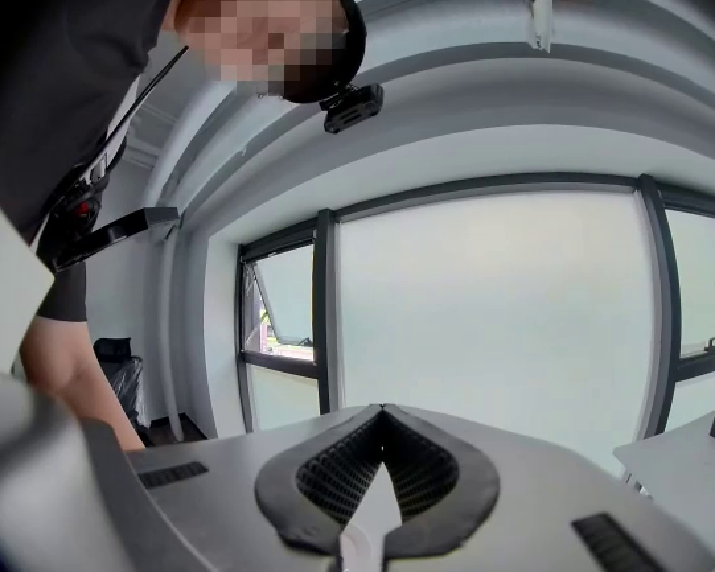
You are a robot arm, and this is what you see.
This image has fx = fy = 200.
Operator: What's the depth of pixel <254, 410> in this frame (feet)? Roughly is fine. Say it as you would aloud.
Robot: Five feet
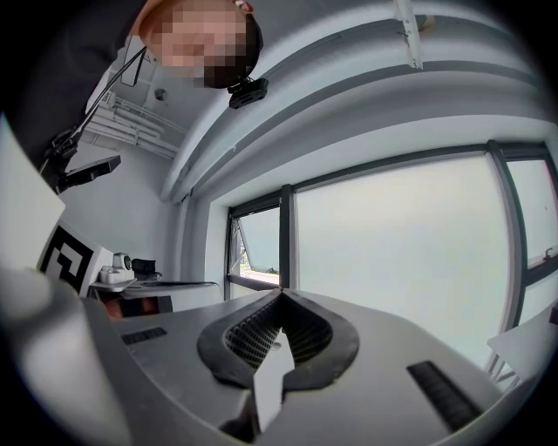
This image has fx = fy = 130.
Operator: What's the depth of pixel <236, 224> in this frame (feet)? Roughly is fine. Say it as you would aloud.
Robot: Five feet
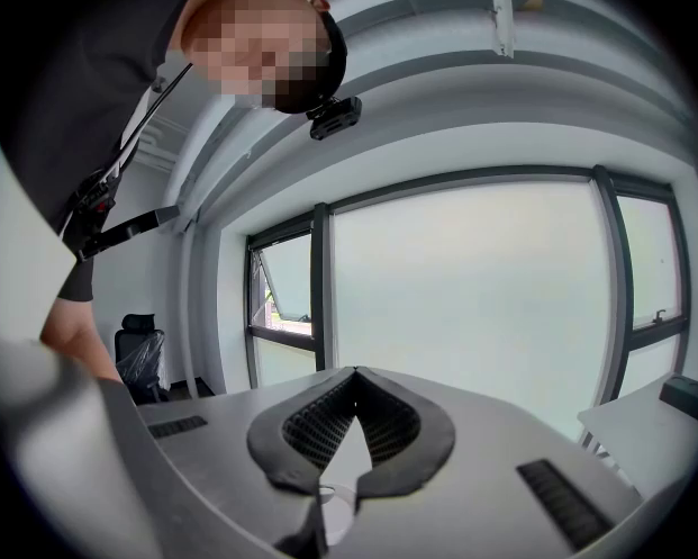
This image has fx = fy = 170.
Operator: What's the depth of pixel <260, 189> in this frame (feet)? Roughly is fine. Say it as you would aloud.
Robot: Three feet
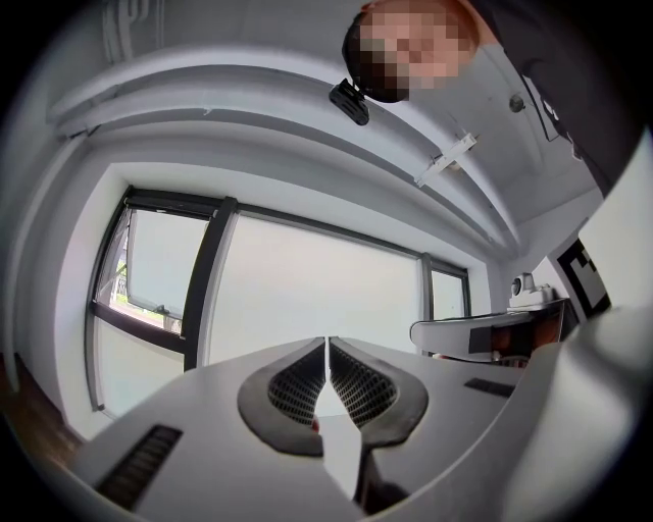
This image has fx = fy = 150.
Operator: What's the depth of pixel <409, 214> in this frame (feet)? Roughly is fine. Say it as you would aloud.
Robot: Three feet
